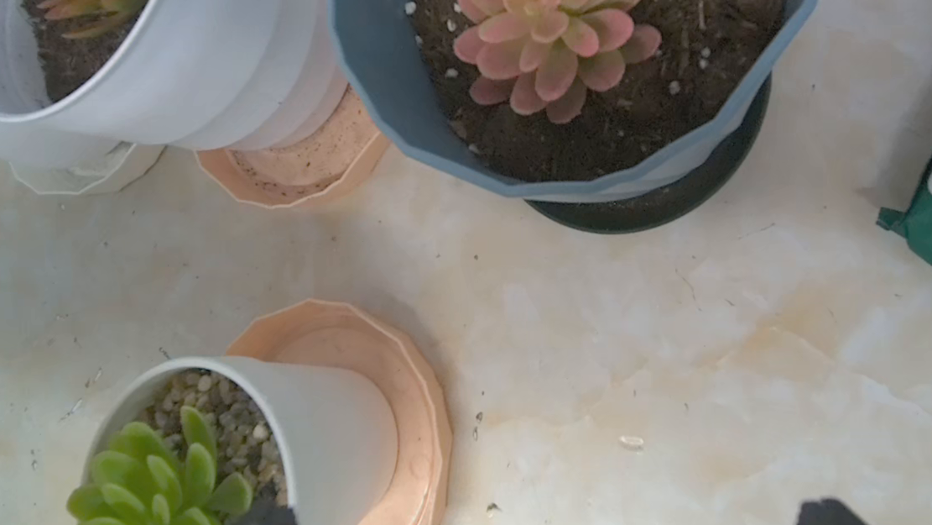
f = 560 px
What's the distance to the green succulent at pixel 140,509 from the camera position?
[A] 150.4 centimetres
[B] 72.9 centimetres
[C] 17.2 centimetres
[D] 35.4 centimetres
C
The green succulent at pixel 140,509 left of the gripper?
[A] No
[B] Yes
B
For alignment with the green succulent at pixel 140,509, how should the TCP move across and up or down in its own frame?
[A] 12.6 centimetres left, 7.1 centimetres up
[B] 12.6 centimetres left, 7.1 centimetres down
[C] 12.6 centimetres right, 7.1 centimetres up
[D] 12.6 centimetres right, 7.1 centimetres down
B
